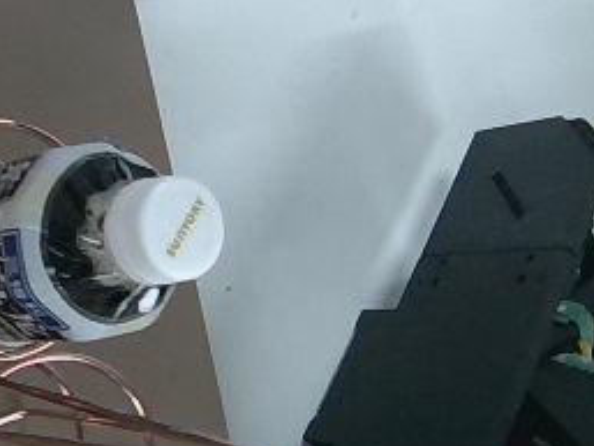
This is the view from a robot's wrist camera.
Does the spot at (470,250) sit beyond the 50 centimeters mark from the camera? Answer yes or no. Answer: yes
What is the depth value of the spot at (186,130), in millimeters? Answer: It's roughly 683 millimeters from the lens.
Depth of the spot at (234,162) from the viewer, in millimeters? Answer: The depth is 704 millimeters.
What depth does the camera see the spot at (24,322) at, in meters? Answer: Depth: 0.337 meters.
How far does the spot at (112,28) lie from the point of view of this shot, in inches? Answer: Around 21.2 inches.
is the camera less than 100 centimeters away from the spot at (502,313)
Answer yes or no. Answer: yes
